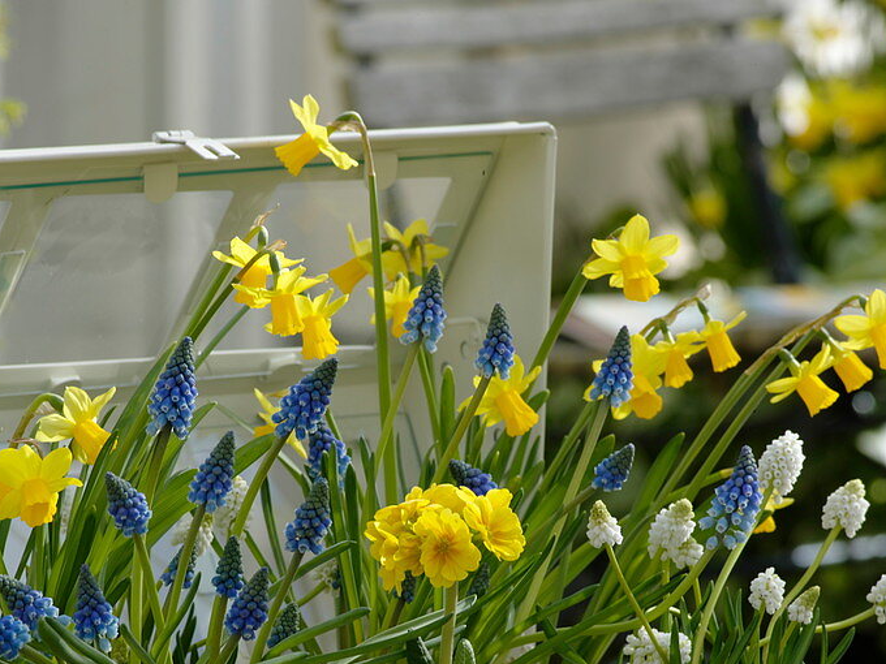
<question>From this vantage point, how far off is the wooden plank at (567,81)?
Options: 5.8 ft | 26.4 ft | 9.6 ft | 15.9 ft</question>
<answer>9.6 ft</answer>
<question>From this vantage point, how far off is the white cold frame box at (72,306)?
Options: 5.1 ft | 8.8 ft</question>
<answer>5.1 ft</answer>
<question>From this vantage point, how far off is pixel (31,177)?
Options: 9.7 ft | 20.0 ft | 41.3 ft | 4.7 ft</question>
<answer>4.7 ft</answer>
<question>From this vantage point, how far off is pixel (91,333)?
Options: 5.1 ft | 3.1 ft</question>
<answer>5.1 ft</answer>
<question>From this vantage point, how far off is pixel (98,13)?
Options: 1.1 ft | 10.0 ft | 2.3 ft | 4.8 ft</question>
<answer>10.0 ft</answer>
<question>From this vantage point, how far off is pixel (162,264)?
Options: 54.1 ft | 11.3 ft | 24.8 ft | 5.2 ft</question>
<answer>5.2 ft</answer>
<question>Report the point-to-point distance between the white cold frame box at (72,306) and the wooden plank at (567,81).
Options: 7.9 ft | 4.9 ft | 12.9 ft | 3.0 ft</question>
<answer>4.9 ft</answer>
